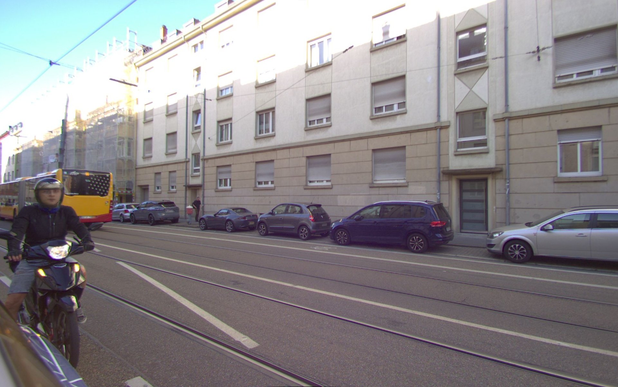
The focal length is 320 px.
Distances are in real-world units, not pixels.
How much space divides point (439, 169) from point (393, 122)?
3.06 metres

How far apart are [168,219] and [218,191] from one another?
374 cm

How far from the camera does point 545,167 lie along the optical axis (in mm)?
11463

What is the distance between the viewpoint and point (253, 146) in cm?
2098

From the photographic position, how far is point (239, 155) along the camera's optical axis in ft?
71.4

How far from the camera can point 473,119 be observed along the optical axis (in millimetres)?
15477

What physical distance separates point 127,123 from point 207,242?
25.3m

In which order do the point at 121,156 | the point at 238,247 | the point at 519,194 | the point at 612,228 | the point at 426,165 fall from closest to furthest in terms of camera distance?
1. the point at 612,228
2. the point at 238,247
3. the point at 519,194
4. the point at 426,165
5. the point at 121,156

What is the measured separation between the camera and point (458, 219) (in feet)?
43.8

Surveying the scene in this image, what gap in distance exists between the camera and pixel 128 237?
13581 mm

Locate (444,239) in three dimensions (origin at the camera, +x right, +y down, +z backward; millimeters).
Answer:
(4402, 1431, -10037)

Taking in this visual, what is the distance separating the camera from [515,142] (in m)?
12.1

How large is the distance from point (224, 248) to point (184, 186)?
53.4 feet

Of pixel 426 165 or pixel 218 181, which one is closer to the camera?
pixel 426 165

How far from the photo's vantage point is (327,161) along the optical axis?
1757 cm

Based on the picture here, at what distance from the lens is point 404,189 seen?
14.6 meters

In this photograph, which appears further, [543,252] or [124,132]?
[124,132]

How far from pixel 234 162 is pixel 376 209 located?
41.0 ft

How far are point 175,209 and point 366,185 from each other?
13.4m

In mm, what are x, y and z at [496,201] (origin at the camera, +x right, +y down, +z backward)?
(7421, 340, -12387)

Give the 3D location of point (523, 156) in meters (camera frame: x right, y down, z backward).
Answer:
(8.12, -1.29, -11.87)

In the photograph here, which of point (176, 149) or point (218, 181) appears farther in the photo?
point (176, 149)

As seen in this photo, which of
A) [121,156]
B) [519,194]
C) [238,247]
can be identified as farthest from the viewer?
[121,156]
